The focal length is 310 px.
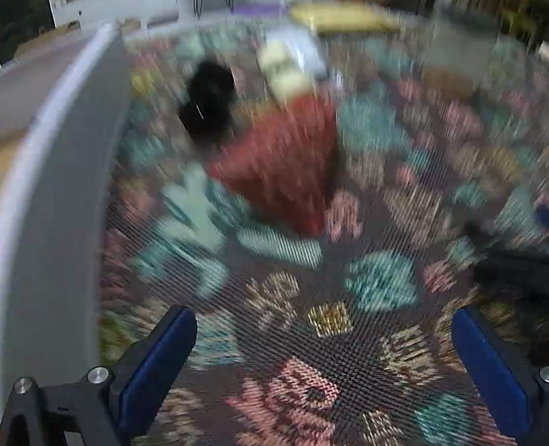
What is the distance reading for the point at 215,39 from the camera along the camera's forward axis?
0.453 m

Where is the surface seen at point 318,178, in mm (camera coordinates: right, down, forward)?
(30, -31, 214)

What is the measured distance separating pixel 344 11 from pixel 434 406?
631 millimetres

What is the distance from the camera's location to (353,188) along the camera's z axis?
0.814ft

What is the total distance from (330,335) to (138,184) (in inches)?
7.88

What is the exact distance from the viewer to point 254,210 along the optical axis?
0.779ft

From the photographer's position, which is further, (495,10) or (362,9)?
(495,10)

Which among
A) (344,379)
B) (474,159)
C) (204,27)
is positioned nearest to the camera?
(344,379)

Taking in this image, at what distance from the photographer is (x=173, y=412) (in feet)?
0.497

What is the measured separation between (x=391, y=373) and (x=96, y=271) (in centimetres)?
21.3

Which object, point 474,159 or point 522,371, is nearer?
point 522,371

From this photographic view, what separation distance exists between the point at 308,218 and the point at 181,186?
0.113 metres

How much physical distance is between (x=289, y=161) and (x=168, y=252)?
10.7 centimetres

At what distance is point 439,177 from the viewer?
25.4 cm

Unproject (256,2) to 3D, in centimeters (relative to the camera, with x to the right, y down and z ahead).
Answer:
(-22.6, -187.5, 220.5)

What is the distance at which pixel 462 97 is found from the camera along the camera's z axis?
331 millimetres

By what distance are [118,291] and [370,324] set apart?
0.171 m

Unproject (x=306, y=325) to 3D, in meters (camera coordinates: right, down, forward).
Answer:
(0.018, 0.062, 0.184)

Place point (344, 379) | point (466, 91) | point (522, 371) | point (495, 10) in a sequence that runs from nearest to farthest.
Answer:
point (522, 371), point (344, 379), point (466, 91), point (495, 10)

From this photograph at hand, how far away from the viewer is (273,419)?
150mm

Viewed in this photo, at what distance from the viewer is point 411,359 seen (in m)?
0.165

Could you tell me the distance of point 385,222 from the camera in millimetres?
227
